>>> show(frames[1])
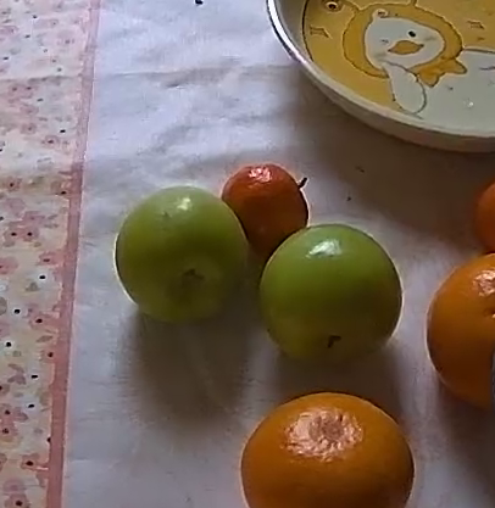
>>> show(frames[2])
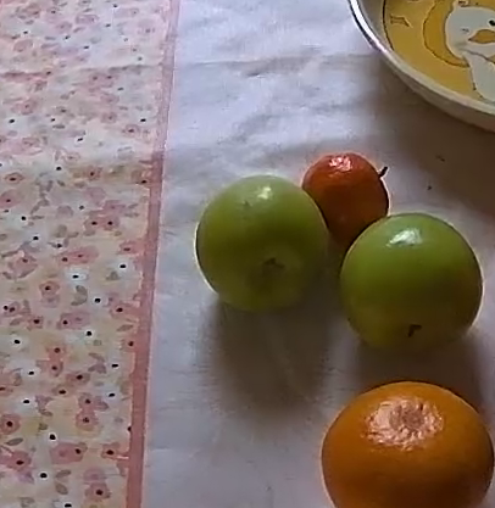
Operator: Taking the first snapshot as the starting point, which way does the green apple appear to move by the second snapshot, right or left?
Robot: right
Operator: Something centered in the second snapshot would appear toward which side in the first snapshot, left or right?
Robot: left
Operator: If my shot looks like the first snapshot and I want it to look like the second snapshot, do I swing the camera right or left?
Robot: left
